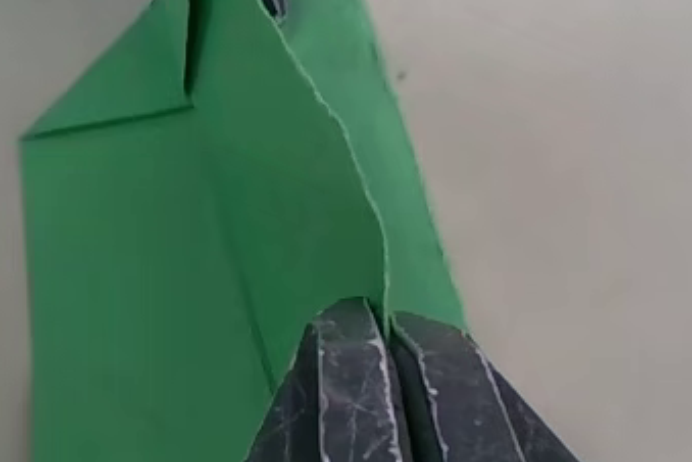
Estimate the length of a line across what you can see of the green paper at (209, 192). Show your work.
Real span ~ 7.4 cm
Edges: (26, 250), (404, 131)
Span in the image = sqrt((404 - 26)**2 + (250 - 131)**2) = 396 px
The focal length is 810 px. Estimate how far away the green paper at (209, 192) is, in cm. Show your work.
Distance from the camera = focal length * real span / span in the image = 810 * 7.4 / 396 = 15.1 cm
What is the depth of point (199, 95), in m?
0.149
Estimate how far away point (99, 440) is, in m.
0.130
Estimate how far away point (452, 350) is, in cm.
7.9
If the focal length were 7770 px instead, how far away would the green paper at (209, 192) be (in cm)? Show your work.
Distance from the camera = focal length * real span / span in the image = 7770 * 7.4 / 396 = 145.2 cm
